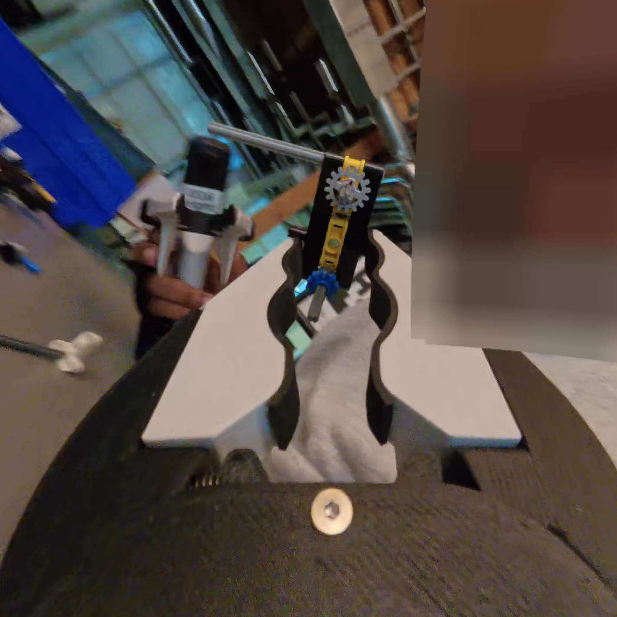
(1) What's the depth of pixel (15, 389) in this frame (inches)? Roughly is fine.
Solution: roughly 7 in
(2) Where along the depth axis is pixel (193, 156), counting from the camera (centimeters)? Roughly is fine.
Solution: roughly 35 cm
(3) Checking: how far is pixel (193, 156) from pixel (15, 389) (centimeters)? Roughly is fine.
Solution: roughly 25 cm
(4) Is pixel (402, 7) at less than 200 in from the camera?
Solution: yes
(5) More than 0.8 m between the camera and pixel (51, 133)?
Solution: no
